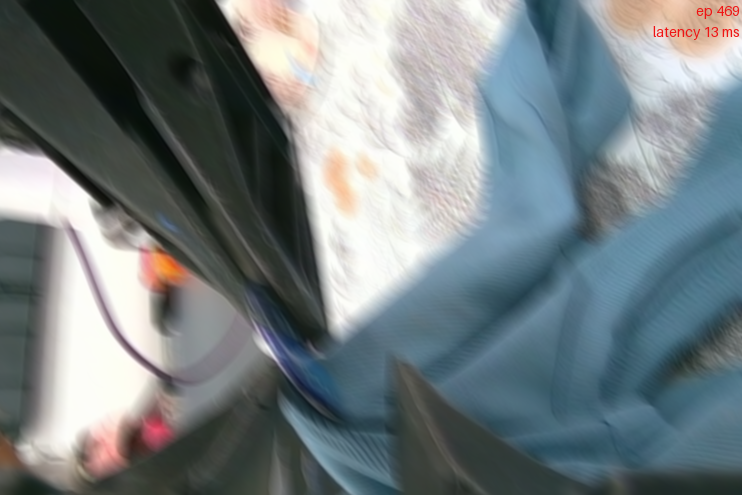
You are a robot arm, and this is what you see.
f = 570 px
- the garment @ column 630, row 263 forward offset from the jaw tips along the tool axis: 7 cm
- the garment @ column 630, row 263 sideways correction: 12 cm right
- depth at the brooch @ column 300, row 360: 15 cm
